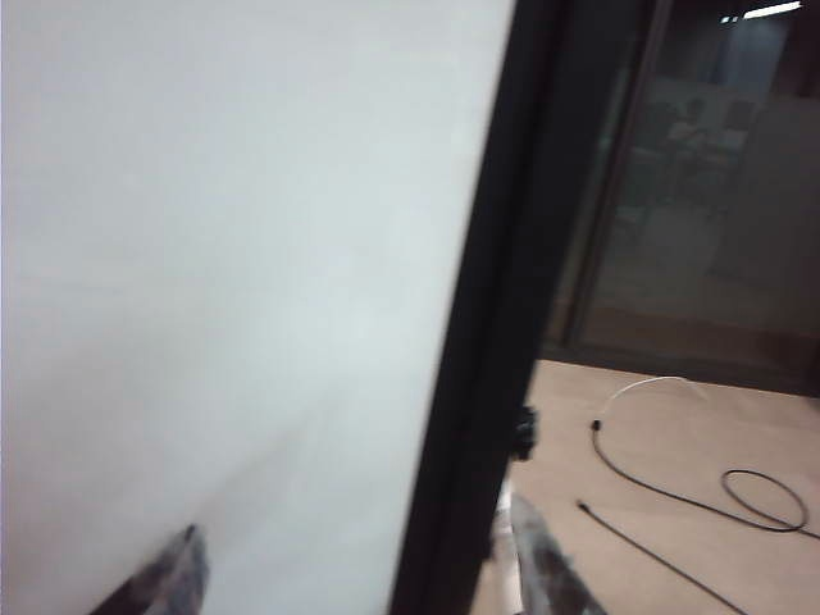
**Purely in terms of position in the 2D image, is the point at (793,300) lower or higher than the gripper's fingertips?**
Higher

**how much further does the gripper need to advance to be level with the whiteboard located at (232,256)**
About 0.139m

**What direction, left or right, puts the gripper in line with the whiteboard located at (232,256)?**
Left

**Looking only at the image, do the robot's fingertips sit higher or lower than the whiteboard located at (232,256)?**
Lower

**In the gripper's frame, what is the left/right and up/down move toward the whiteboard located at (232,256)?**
0.065m to the left, then 0.020m down

